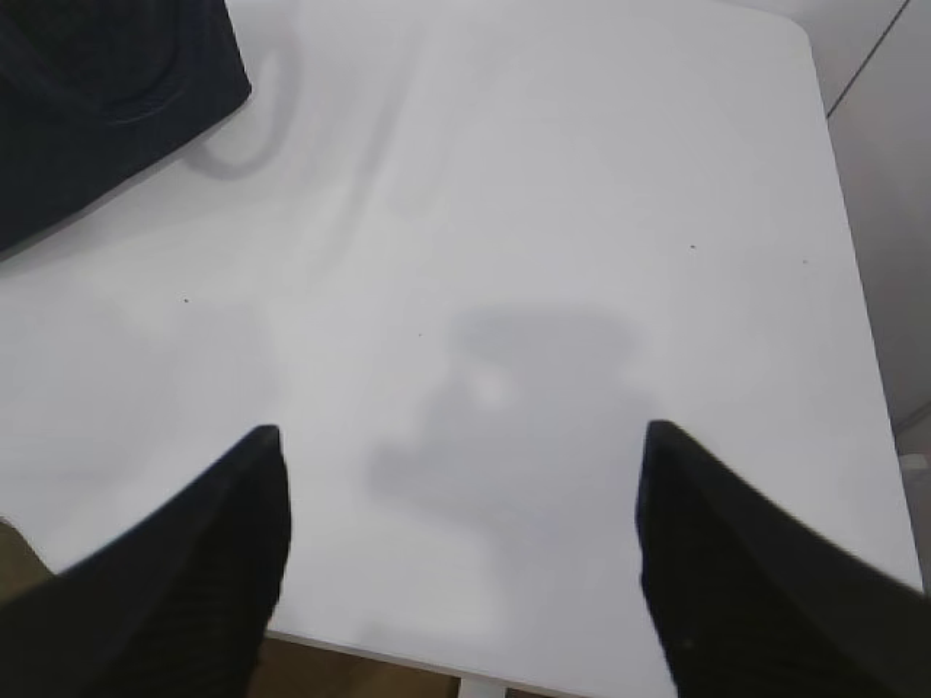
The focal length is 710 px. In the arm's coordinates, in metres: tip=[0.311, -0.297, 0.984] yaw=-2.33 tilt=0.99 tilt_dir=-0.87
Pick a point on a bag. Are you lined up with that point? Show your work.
Bag: at (111, 83)
Going straight down, the gripper lands at: (370, 653)
Offset right in the image ~ -0.142 m
Offset up in the image ~ 0.240 m
Image right, in the arm's axes = (cos(yaw), sin(yaw)) = (cos(-2.33), sin(-2.33)) = (-0.688, -0.725)
Image up, in the arm's axes = (-sin(yaw), cos(yaw)) = (0.725, -0.688)
Move = offset right * image right + offset up * image up = -0.142 * (-0.688, -0.725) + 0.240 * (0.725, -0.688) = (0.272, -0.062) m
Goal = tip + move = (0.311, -0.297) + (0.272, -0.062) = (0.583, -0.359) m
Length of the move = sqrt(0.272**2 + (-0.062)**2) = 0.279 m
Lined up (within 0.02 m)? 0.279 >= 0.02, so no
